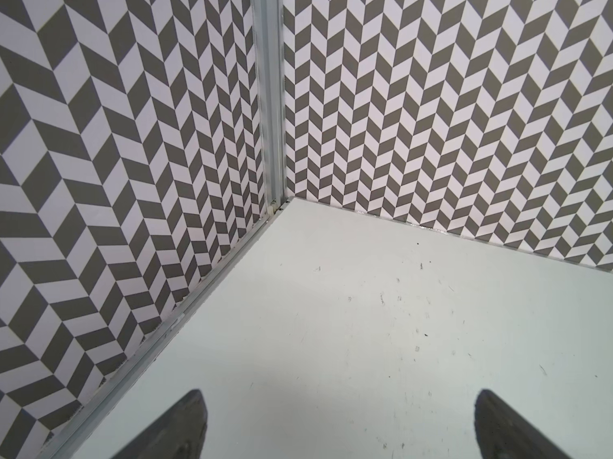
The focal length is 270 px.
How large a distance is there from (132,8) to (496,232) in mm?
548

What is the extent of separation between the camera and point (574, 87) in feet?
1.116

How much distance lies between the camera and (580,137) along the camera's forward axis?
14.08 inches

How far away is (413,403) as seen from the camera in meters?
0.230

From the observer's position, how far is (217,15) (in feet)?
1.126

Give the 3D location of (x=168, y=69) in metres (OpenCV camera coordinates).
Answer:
(-0.133, -0.146, 0.294)

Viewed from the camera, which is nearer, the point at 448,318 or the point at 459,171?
the point at 448,318

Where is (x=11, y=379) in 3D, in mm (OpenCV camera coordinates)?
(-221, 106, 224)

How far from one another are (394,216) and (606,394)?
359 millimetres

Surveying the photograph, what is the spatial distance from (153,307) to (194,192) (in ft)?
0.453

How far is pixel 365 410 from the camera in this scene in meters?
0.225

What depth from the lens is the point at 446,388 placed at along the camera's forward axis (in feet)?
0.791

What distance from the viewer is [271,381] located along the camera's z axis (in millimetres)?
245

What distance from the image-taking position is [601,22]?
0.306 metres

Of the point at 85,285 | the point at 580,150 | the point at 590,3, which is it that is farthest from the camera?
the point at 580,150

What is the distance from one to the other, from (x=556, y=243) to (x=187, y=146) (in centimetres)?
57.8

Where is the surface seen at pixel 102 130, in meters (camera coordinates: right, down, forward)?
(-0.165, -0.075, 0.248)

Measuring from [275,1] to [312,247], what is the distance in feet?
1.112

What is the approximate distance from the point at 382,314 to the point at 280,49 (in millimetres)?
408

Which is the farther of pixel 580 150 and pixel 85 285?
pixel 580 150

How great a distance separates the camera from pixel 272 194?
1.776 ft

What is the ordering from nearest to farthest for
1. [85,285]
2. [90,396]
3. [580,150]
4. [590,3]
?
[85,285] → [90,396] → [590,3] → [580,150]

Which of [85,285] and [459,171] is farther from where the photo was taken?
[459,171]
